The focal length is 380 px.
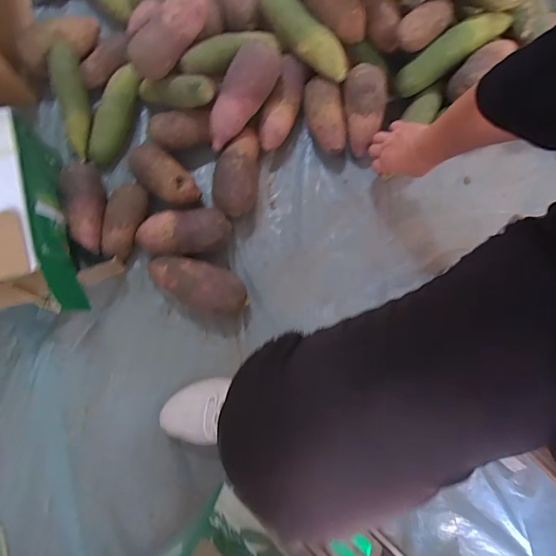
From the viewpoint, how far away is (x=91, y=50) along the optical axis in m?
0.728

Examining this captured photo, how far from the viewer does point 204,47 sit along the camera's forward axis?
654 mm

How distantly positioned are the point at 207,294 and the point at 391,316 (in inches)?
14.43

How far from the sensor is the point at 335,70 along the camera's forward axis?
2.160 ft

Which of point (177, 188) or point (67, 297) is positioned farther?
point (177, 188)

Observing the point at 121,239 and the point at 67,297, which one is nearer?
the point at 67,297

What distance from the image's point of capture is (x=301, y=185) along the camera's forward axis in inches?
28.10

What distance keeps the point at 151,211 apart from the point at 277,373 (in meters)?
0.483

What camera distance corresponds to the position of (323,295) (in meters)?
0.664

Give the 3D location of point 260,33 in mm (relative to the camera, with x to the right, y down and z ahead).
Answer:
(-32, -438, 688)

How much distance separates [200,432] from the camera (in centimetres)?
57.3

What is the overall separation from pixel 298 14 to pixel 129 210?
43.5 cm

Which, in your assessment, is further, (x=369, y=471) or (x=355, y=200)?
(x=355, y=200)

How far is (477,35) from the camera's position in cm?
67.4

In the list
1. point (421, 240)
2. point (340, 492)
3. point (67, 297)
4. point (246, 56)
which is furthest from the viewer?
point (421, 240)

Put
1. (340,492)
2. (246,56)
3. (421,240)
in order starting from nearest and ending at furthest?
1. (340,492)
2. (246,56)
3. (421,240)

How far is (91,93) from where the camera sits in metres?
0.732

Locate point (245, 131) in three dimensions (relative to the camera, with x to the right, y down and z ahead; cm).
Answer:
(-5.6, -25.6, 66.9)

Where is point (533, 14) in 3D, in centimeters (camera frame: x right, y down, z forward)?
(42.1, -43.3, 63.0)

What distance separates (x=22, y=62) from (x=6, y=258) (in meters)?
0.415

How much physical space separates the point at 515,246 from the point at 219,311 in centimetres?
41.8

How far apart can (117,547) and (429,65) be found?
3.065 ft

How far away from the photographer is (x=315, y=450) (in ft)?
0.805
